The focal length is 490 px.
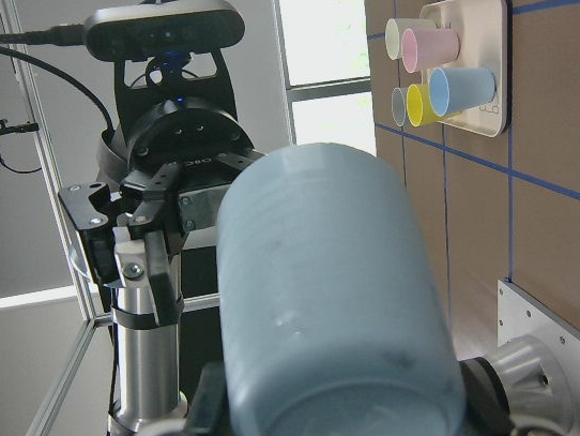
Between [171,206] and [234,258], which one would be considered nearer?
[234,258]

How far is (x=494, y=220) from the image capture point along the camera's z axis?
2.789ft

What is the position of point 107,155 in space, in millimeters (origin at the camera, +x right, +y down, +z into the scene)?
(-118, -40, 323)

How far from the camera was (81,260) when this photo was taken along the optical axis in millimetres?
220

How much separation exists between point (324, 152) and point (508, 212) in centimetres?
74.1

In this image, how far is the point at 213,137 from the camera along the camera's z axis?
0.909 ft

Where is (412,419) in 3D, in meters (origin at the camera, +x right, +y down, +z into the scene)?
(0.027, 0.044, 0.108)

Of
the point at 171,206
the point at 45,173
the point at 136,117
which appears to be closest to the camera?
the point at 171,206

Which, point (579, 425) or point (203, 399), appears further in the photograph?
point (579, 425)

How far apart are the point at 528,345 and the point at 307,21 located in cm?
177.7

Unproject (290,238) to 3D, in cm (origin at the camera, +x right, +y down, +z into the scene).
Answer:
(0.0, 0.5, 12.5)

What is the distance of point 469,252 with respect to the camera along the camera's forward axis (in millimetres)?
972

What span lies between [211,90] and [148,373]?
35.9cm

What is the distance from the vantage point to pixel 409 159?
1218 mm

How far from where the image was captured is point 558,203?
0.67 meters

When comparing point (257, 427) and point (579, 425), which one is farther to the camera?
point (579, 425)

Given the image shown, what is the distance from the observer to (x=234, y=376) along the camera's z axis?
0.12 metres

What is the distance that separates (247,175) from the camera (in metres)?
0.15

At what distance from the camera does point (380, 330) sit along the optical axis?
0.346 feet

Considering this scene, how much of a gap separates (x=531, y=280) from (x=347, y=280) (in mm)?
758

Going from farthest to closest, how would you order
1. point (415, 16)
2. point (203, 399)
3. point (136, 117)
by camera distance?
1. point (415, 16)
2. point (136, 117)
3. point (203, 399)

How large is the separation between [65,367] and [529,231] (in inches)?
44.76

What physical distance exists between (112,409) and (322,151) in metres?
0.60
